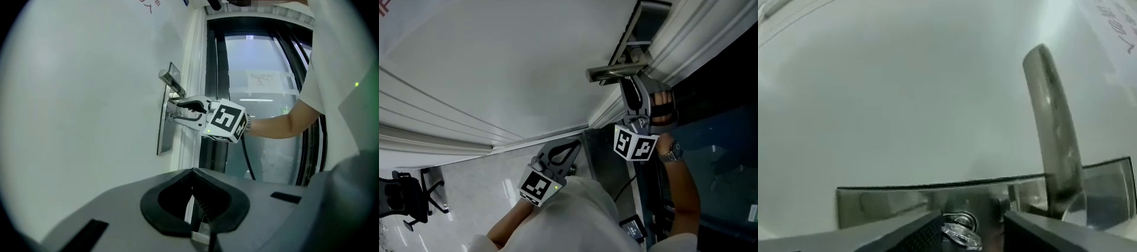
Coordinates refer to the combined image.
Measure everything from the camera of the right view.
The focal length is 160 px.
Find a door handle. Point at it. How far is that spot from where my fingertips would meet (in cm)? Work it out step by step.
Where the fingertips would meet: pixel (959, 209), depth ≈ 10.7 cm
Door handle: pixel (1051, 123), depth ≈ 9.4 cm
Forward = object depth − fingertip depth = 9.4 − 10.7 = -1.3 cm
Right of the fingertips ≈ 5.8 cm
Down from the fingertips ≈ -5.9 cm
Straight-line distance = √(forward² + right² + down²) = √((-1.3)² + 5.8² + (-5.9)²) = 8.4 cm
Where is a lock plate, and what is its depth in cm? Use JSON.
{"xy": [883, 204], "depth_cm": 13.8}
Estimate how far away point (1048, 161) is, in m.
0.093
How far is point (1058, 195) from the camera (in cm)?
8.4
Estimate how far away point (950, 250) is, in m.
0.123
